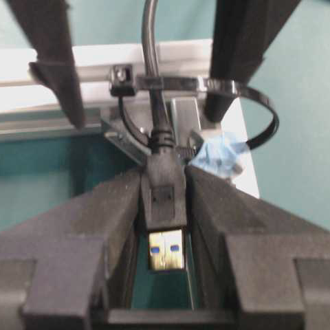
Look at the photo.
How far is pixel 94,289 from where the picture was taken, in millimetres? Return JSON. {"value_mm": 70}
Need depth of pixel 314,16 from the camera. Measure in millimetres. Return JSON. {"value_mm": 242}
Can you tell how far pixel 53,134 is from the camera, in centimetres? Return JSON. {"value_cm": 19.8}
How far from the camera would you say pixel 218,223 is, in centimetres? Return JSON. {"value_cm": 9.0}
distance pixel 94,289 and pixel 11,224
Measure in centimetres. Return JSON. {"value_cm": 12.9}
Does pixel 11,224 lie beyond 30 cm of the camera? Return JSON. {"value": false}
